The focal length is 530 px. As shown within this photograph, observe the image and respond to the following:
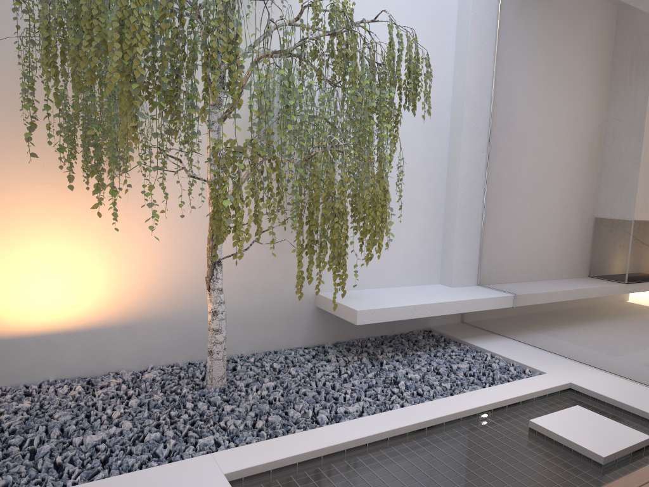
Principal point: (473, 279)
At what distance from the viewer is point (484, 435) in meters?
2.79

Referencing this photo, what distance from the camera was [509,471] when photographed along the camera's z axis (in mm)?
2433

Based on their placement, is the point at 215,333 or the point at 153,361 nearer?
the point at 215,333

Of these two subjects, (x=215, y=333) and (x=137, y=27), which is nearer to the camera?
(x=137, y=27)

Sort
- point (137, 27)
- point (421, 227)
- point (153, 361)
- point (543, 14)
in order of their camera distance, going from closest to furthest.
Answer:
point (137, 27), point (153, 361), point (543, 14), point (421, 227)

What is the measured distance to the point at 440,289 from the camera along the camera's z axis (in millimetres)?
4564

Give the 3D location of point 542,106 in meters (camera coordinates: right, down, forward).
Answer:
(0.50, -1.36, 4.17)

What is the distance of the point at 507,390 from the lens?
3.32 m

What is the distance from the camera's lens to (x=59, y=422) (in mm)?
2611

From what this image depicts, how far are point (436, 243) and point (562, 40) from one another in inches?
75.2

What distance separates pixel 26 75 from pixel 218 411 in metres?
1.82

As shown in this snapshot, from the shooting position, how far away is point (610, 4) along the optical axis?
12.0 ft

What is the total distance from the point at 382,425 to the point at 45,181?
92.6 inches

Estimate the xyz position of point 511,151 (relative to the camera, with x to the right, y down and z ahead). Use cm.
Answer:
(29, -107, 446)

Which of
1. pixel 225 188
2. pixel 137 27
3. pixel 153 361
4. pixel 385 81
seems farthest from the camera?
pixel 153 361

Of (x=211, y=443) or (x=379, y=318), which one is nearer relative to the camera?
(x=211, y=443)

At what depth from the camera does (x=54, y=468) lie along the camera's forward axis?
2.24m

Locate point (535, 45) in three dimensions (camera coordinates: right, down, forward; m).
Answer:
(0.44, -1.85, 4.20)

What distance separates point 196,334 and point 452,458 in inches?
84.3

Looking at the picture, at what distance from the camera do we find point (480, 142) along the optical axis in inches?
182

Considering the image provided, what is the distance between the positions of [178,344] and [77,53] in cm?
200

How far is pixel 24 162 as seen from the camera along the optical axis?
9.55 ft

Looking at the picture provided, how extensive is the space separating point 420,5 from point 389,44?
164cm
